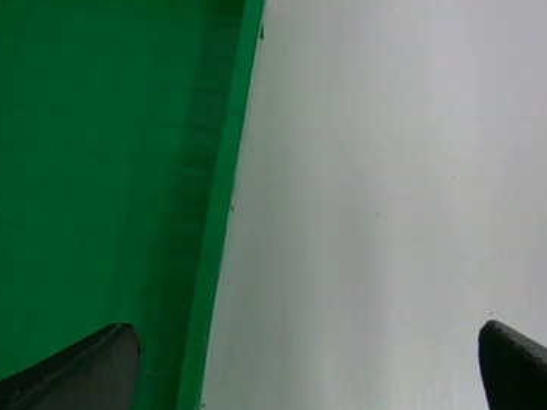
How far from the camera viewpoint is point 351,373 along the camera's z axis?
356 mm

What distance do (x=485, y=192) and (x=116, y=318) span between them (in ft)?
0.830

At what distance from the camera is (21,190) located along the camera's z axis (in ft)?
1.292

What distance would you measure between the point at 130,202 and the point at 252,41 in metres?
0.128

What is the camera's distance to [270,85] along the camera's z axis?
1.356 ft

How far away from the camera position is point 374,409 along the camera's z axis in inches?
13.73

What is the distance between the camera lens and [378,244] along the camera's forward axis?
1.243 ft

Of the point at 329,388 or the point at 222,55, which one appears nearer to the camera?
the point at 329,388

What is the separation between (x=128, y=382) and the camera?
0.464 feet

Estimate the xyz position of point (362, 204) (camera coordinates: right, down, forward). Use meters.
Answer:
(0.059, 0.000, 0.387)

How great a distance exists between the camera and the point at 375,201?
387 mm

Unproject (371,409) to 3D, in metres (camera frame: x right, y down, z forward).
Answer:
(0.060, 0.125, 0.349)

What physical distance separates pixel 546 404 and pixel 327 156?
0.303 meters

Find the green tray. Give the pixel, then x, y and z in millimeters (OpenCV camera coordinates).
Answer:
[234, 124], at (-22, -45, 343)

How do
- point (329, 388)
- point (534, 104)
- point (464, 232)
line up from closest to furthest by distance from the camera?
point (329, 388), point (464, 232), point (534, 104)

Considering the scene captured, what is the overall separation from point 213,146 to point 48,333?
159 millimetres

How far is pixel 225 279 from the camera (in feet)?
1.230

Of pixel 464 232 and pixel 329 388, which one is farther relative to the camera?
pixel 464 232
